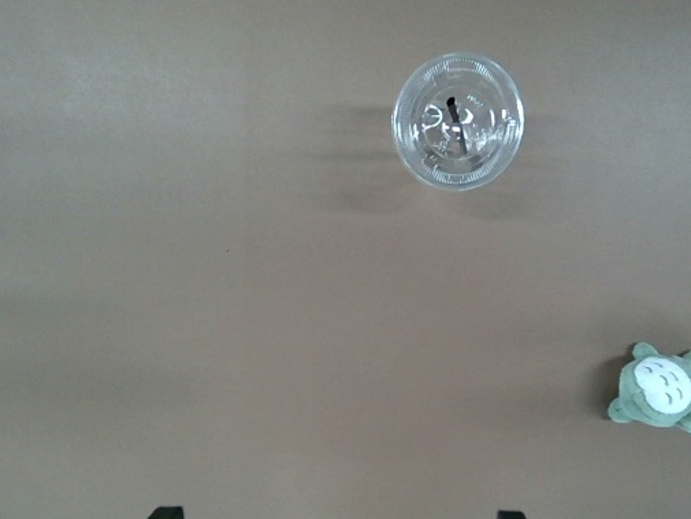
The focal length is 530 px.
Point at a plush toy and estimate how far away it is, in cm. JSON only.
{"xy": [665, 390], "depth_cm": 53.5}
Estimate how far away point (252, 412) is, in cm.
61.4
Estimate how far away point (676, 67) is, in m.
0.513
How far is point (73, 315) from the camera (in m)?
0.584
